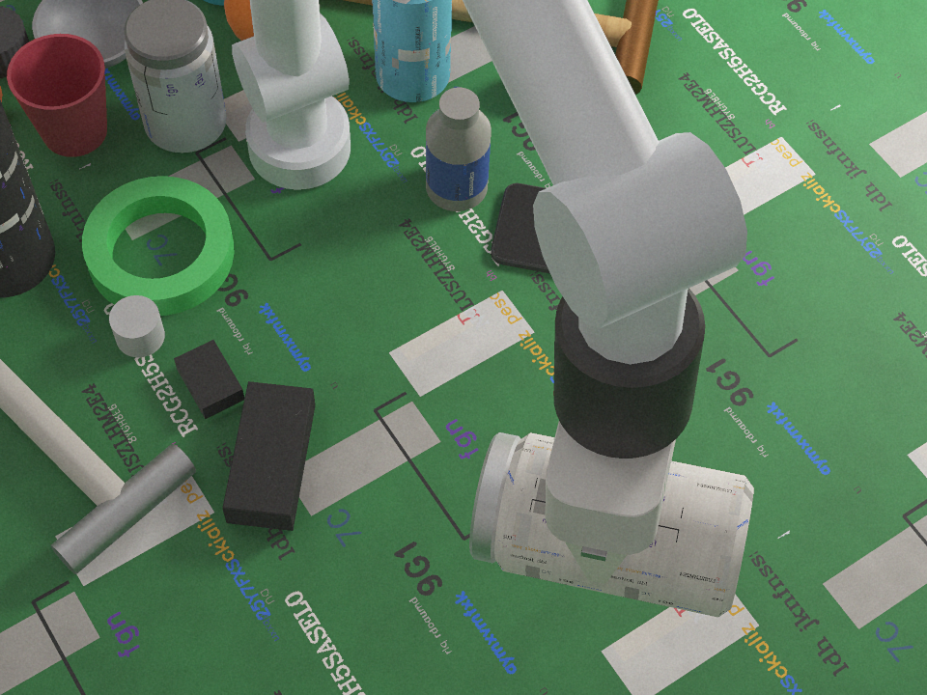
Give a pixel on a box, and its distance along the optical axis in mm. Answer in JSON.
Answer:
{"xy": [269, 456], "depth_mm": 1116}

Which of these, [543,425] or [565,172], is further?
[543,425]

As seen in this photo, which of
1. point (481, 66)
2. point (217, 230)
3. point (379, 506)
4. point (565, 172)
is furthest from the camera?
point (481, 66)

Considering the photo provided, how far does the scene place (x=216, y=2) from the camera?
1344mm

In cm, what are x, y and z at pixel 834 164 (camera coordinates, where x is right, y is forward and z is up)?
(30.4, 128.7, 15.0)

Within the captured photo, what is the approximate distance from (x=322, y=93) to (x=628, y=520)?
534 millimetres

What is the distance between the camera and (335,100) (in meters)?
1.265

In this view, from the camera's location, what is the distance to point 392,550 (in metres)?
1.114

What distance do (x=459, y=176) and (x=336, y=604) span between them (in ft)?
1.129

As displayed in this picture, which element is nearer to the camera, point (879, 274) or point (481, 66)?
point (879, 274)

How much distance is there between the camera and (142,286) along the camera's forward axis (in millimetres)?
1188

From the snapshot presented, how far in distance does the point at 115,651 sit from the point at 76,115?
1.370 feet

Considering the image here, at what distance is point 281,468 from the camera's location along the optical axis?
1112 millimetres

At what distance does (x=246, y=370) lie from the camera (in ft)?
3.878

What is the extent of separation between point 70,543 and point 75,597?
0.040 metres

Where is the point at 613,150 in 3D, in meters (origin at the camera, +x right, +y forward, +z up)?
(0.062, 0.653, 0.082)

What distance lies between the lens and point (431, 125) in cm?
119.6

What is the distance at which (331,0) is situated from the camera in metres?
1.360
